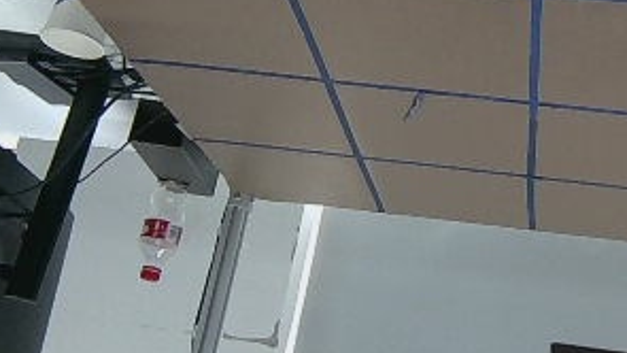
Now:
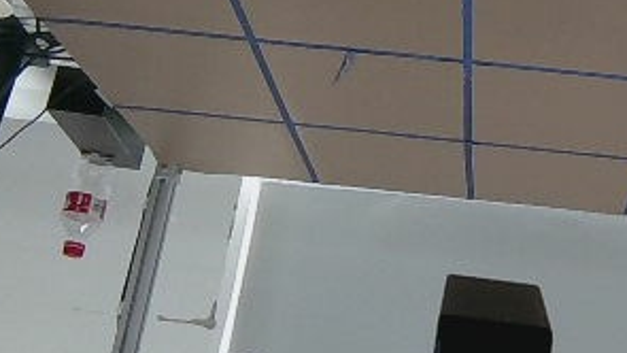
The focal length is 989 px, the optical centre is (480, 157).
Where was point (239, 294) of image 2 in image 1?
[300, 314]
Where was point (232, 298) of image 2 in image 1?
[294, 318]
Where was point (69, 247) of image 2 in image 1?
[146, 271]
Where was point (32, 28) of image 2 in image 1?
[119, 65]
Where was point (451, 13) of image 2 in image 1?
[519, 59]
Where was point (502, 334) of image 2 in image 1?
moved
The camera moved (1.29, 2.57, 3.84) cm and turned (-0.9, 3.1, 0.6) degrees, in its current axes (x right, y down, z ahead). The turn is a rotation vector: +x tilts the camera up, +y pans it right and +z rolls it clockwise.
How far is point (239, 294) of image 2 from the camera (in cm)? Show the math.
In image 1: (300, 314)
Lens distortion: small
Without the rotation = (300, 314) rotated by (0.9, -3.1, -0.6) degrees = (246, 302)
Shift in y = 302 - 294 = 8 px, too small to triangulate
Depth ≈ 234.7 cm
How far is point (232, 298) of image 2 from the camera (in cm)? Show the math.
In image 1: (294, 318)
Lens distortion: small
Without the rotation = (294, 318) rotated by (0.9, -3.1, -0.6) degrees = (240, 306)
Shift in x = 240 - 232 = 8 px, too small to triangulate
Depth ≈ 236.2 cm
